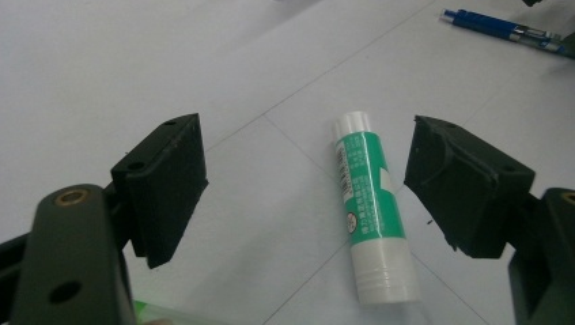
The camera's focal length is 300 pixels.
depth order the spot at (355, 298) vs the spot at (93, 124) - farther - the spot at (93, 124)
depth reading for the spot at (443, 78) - 21.2 cm
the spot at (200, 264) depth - 14.4 cm
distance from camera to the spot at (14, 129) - 18.2 cm
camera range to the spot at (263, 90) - 20.3 cm
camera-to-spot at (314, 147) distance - 17.9 cm
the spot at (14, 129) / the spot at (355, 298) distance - 22.3 cm
